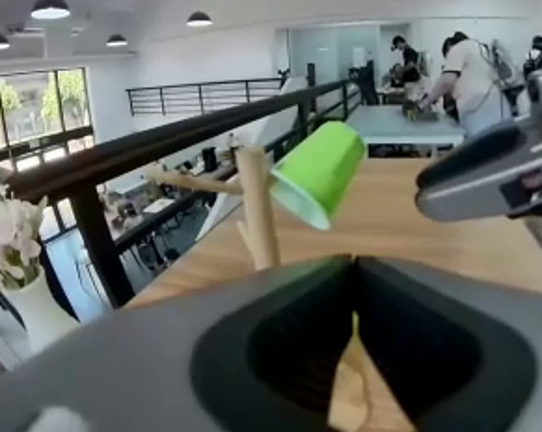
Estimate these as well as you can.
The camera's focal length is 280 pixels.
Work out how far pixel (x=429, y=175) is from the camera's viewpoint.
222mm
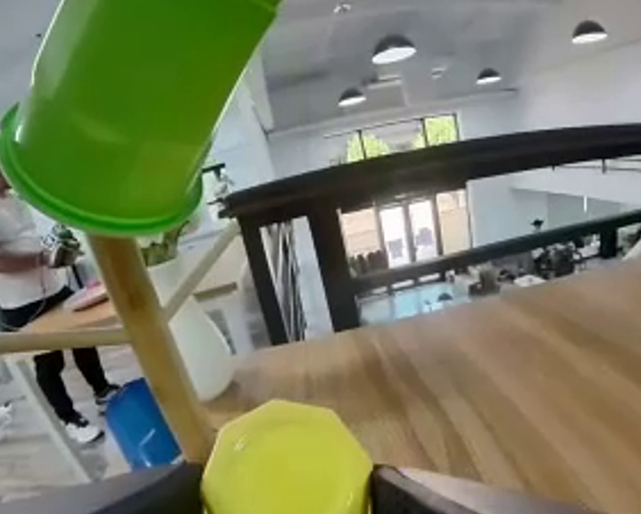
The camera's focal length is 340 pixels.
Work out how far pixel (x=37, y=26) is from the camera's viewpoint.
2964mm
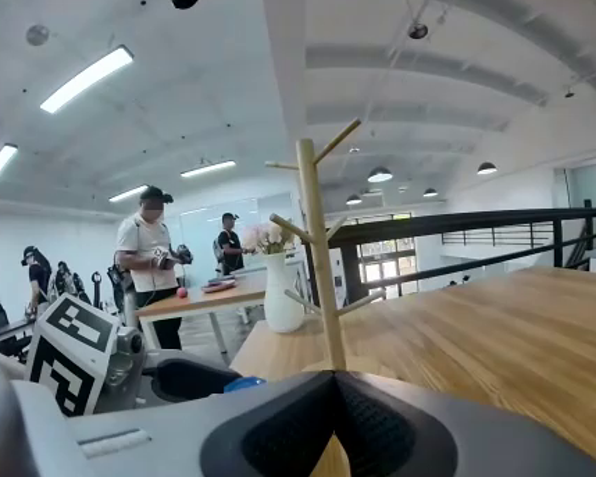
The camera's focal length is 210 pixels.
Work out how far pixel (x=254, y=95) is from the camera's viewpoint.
3571mm
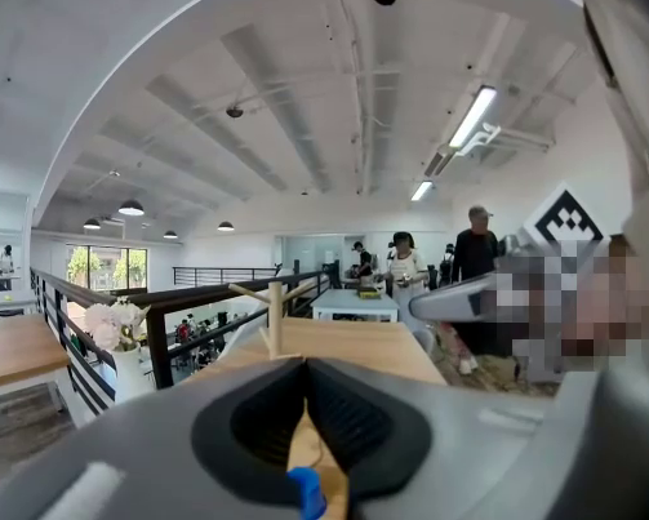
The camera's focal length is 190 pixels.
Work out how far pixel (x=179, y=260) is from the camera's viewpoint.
6677mm
